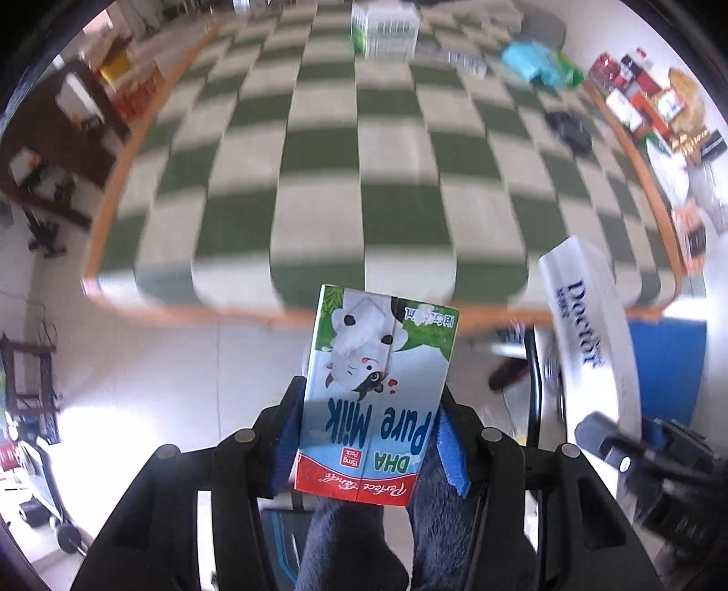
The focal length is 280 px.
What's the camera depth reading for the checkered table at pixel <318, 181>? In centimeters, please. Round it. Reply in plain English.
From the viewpoint of this photo, the checkered table at pixel <318, 181> is 22 centimetres away.
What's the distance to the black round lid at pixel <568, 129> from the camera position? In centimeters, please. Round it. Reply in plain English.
In this image, the depth of the black round lid at pixel <568, 129> is roughly 25 centimetres.
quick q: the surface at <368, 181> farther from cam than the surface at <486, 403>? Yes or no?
no
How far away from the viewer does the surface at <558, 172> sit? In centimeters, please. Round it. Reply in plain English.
The z-distance from the camera to the surface at <558, 172> is 25 centimetres.
